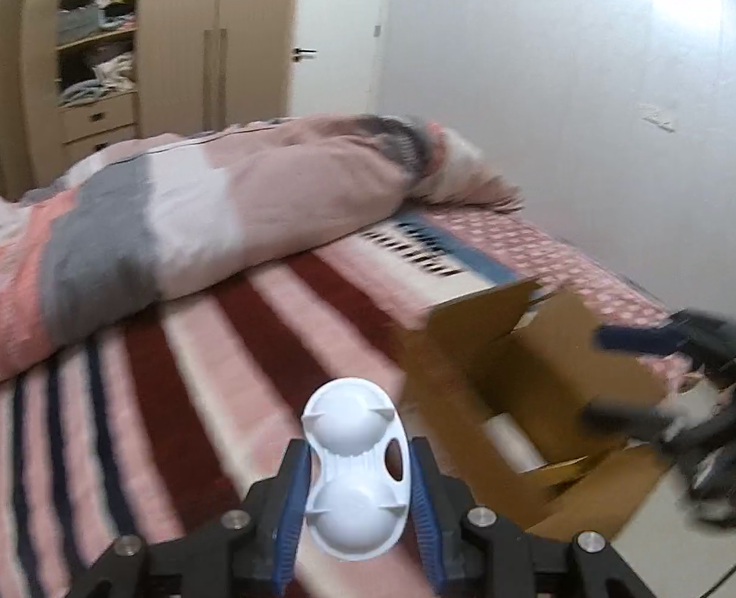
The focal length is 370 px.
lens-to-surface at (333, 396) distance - 12.3 cm
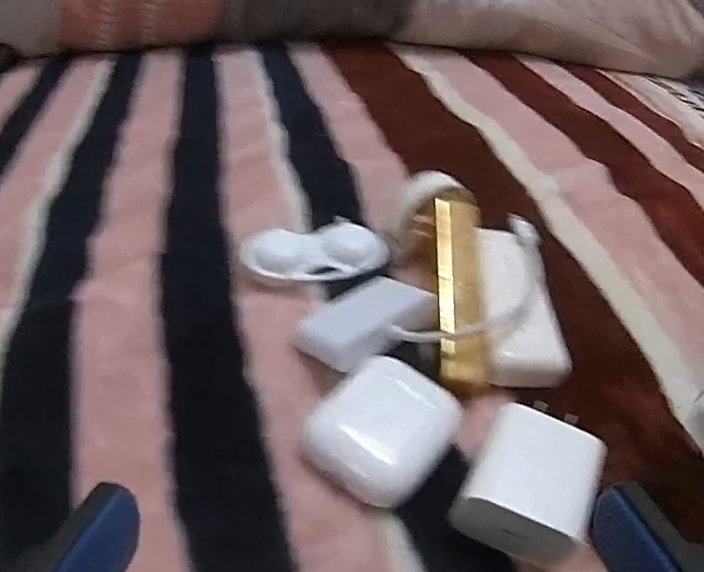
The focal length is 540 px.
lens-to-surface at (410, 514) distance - 16.7 cm
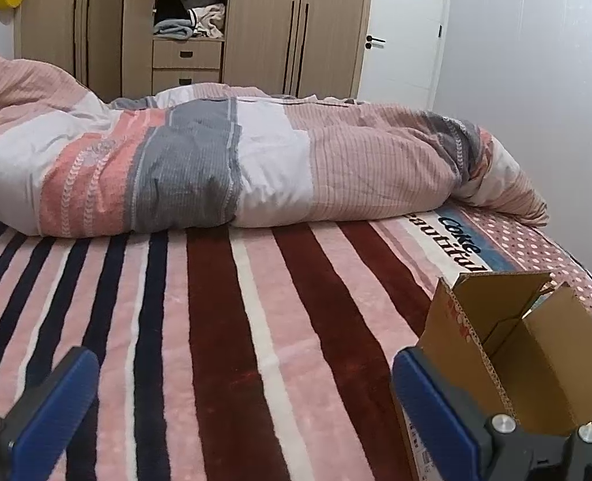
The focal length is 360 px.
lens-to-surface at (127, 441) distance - 27.2 cm
